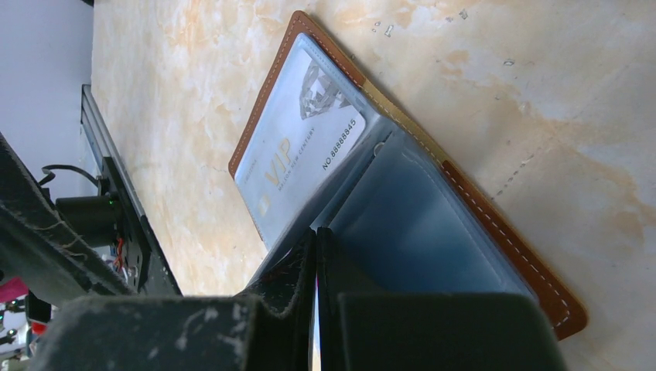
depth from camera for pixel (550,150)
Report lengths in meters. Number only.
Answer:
0.090
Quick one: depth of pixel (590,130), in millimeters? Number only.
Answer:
84
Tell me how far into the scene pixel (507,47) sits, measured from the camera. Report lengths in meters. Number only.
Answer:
0.096
